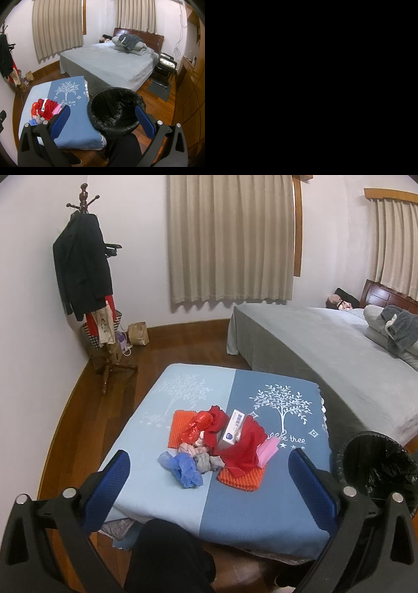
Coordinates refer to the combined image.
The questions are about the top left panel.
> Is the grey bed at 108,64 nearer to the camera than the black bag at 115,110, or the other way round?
It looks like the black bag is nearer.
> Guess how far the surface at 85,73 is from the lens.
Close to 39.4 in.
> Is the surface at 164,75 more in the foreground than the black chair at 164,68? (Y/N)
N
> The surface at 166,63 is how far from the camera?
Approximately 46.1 in.
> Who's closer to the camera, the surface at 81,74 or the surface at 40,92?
The surface at 40,92 is nearer the lens.
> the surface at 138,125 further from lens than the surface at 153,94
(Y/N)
N
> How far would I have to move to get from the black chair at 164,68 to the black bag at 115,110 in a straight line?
Looks like 53.9 in.
